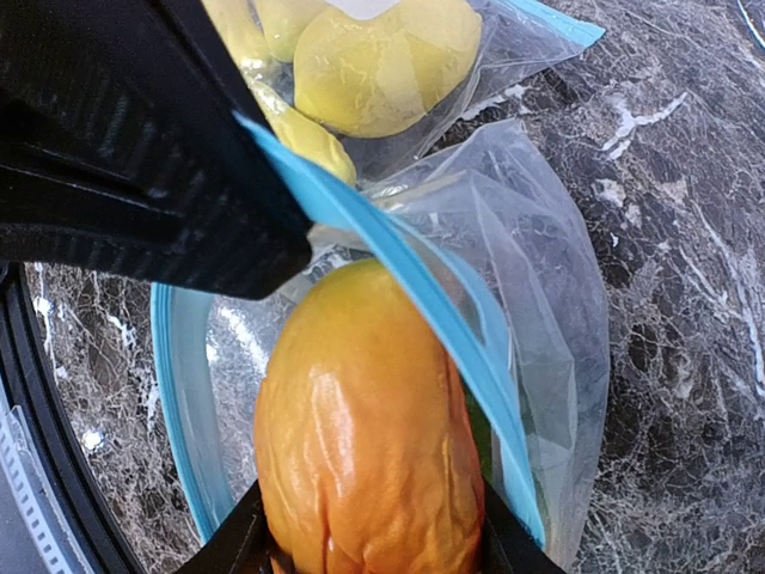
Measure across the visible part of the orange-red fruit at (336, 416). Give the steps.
Real size ≈ 3.8 cm
Edge pixels: (255, 416), (469, 416)
Size in pixels = 469 - 255 = 214 px
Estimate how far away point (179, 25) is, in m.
0.034
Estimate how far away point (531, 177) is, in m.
0.168
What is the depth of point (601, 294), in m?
0.154
